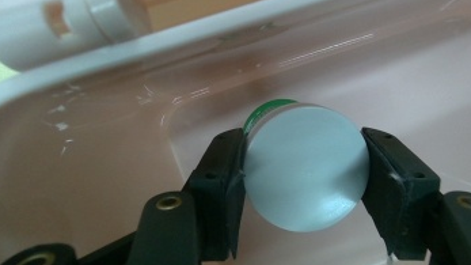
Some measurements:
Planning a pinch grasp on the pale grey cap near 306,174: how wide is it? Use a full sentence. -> The span of the pale grey cap near 306,174 from edge to edge is 38 mm.
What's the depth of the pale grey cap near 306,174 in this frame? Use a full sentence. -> The camera sees the pale grey cap near 306,174 at a depth of 90 mm.
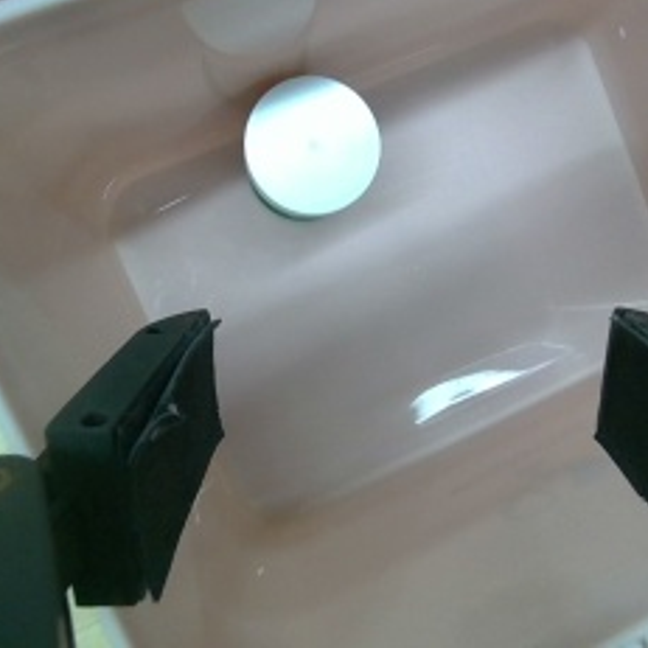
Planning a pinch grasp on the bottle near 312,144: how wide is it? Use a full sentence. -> The span of the bottle near 312,144 from edge to edge is 39 mm.
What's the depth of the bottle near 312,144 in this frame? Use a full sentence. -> The camera sees the bottle near 312,144 at a depth of 177 mm.
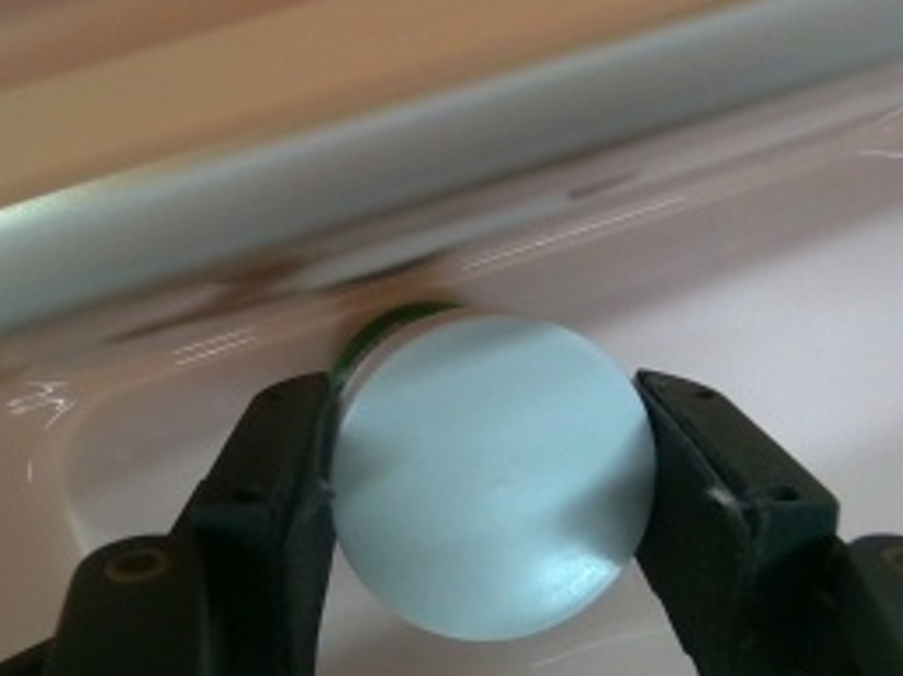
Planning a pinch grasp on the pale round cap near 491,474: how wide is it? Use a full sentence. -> The span of the pale round cap near 491,474 from edge to edge is 38 mm.
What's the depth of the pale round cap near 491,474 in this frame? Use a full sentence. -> The camera sees the pale round cap near 491,474 at a depth of 89 mm.
